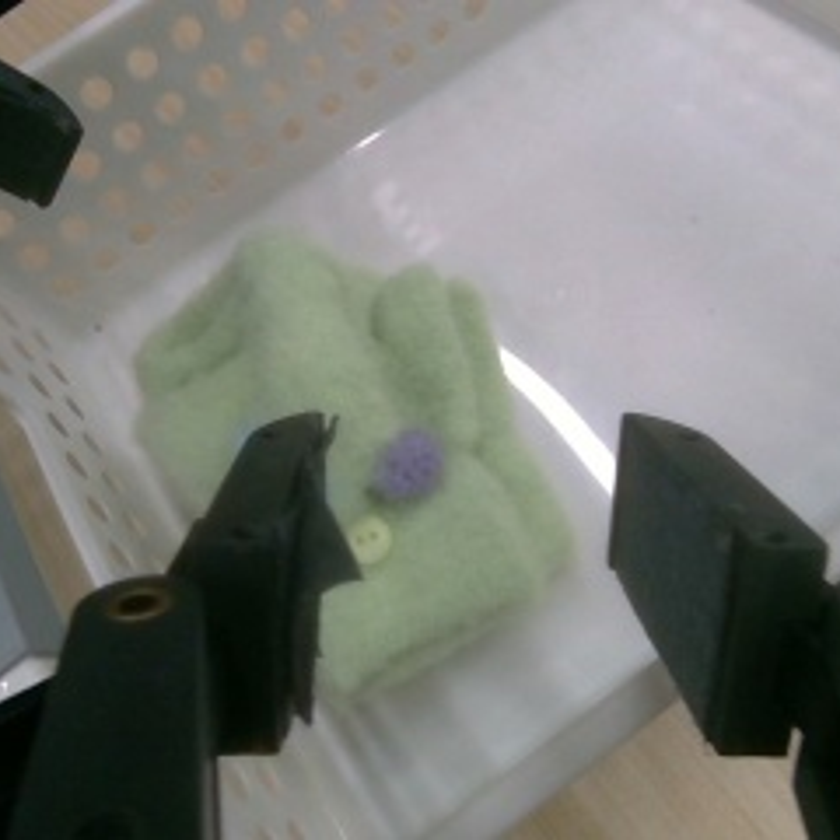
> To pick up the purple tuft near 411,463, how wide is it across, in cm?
about 1.4 cm
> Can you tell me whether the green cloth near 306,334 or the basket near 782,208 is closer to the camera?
the green cloth
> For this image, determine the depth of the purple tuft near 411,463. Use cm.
about 16.8 cm
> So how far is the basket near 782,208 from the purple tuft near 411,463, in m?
about 0.144 m
